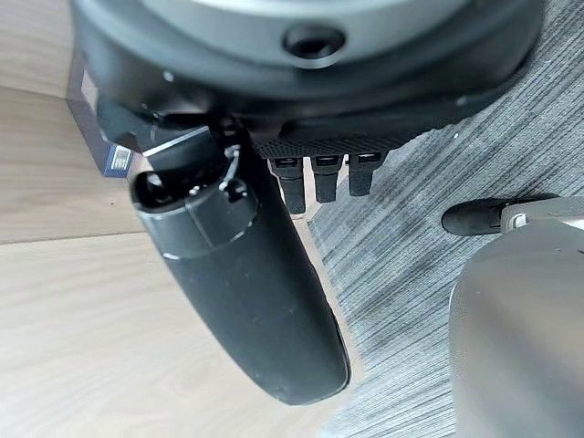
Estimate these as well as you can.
**Question:** how far away is pixel 149,391 from the camera in this shot
I need it in inches.
**Answer:** about 13.3 in

**Question:** Give me the depth of pixel 429,117. I need it in inches.
**Answer:** about 2.2 in

**Question:** Estimate the distance from the camera to pixel 557,254. I need it in inches.
**Answer:** about 7.4 in

**Question:** Quick one: pixel 384,391 or pixel 310,326, which is farther out from the camera?
**Answer:** pixel 384,391

**Question:** Looking at this photo, what's the depth of pixel 118,333 (inches)?
**Answer:** about 13.4 in

